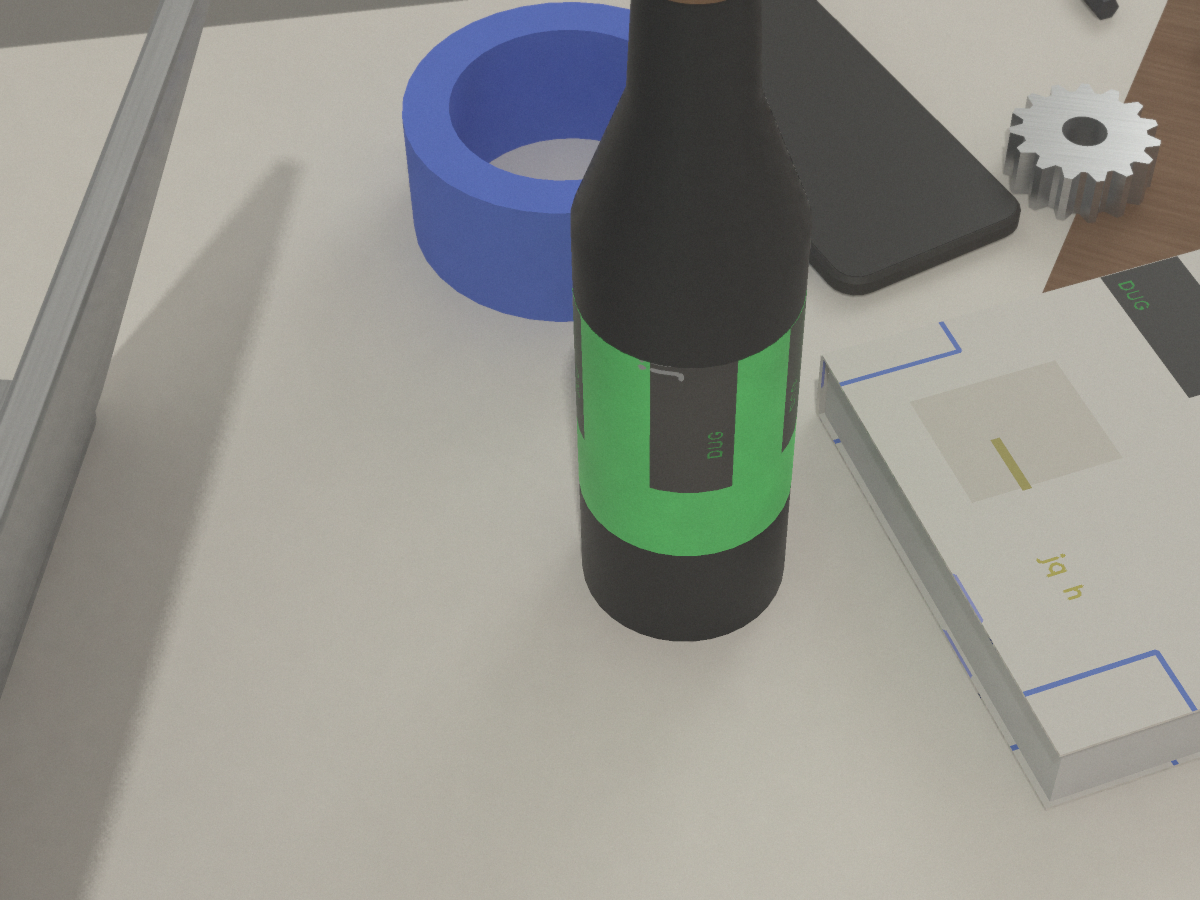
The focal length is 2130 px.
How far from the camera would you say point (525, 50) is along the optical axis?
0.725 metres

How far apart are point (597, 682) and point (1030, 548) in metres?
0.128

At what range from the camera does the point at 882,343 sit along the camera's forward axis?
652mm

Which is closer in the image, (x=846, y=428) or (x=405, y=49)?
(x=846, y=428)

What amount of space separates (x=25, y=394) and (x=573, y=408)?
28.8 cm

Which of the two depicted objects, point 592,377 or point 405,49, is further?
point 405,49

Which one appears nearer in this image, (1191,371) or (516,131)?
(1191,371)

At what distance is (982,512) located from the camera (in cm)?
60.8

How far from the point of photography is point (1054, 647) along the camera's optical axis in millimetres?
576

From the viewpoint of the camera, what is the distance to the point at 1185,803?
1.889 ft

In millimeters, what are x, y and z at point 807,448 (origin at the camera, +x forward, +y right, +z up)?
(661, 64, 0)

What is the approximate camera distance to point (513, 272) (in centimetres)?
68.5

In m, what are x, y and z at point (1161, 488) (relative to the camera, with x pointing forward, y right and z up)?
(0.612, 0.161, -0.011)

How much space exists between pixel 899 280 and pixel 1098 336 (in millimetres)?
79

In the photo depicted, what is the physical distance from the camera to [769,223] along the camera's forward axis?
1.663ft

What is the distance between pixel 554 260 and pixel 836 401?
10.1 centimetres

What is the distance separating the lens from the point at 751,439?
55.4 centimetres
